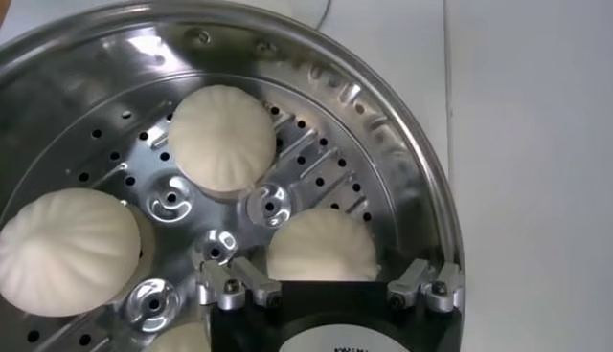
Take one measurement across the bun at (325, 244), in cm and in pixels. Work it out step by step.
Real size ≈ 7.9 cm
Opposite edges: (270, 244), (374, 244)
Apparent size = 374 − 270 = 104 px
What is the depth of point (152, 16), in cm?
19.0
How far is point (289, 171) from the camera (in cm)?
24.9
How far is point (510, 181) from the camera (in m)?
0.443
